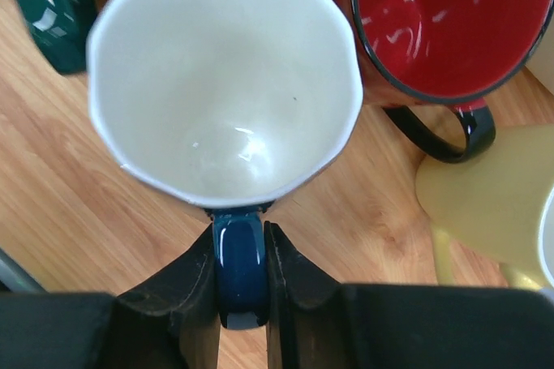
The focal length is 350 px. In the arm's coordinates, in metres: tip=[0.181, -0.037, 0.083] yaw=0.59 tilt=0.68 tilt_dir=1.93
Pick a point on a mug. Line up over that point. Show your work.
Mug: at (503, 202)
Going straight down, the gripper lands at: (229, 234)
Offset right in the image ~ 0.129 m
Offset up in the image ~ 0.010 m
Image right, in the arm's axes = (cos(yaw), sin(yaw)) = (cos(0.59), sin(0.59)) = (0.831, 0.556)
Image up, in the arm's axes = (-sin(yaw), cos(yaw)) = (-0.556, 0.831)
Move = offset right * image right + offset up * image up = 0.129 * (0.831, 0.556) + 0.010 * (-0.556, 0.831) = (0.102, 0.080) m
Goal = tip + move = (0.181, -0.037) + (0.102, 0.080) = (0.283, 0.043) m
Distance to move = sqrt(0.102**2 + 0.080**2) = 0.130 m
Already lined up (within 0.02 m)? 0.130 >= 0.02, so no
